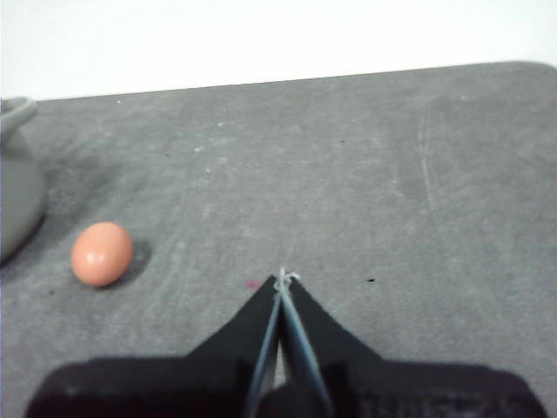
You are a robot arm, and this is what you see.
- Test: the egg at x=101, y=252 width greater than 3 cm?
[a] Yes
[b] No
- a
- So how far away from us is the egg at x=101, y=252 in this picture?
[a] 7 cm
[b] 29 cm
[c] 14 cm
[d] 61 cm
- b
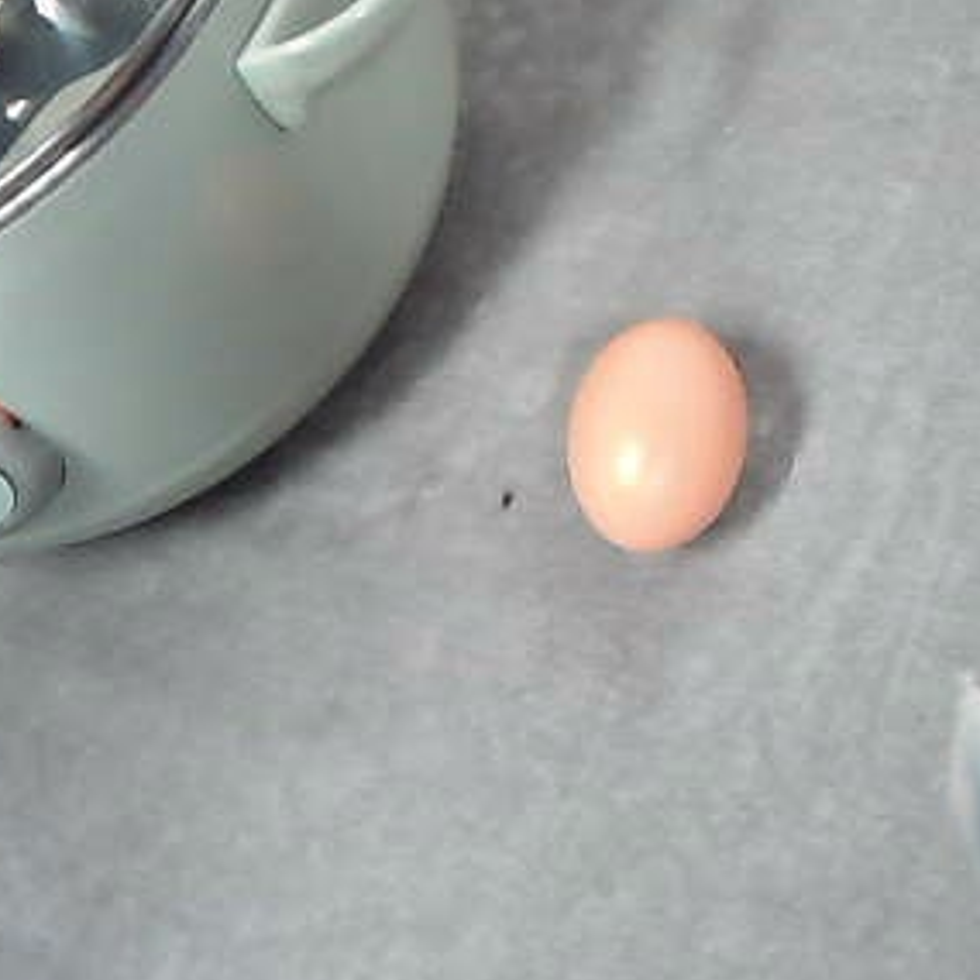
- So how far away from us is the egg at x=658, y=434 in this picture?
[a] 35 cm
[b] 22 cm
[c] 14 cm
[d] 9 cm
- a
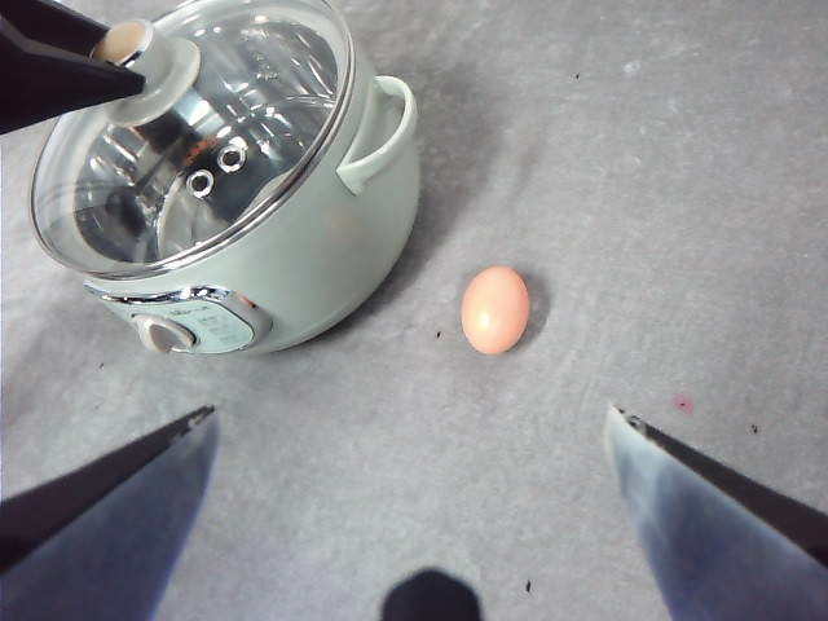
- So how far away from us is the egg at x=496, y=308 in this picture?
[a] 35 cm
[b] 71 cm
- a
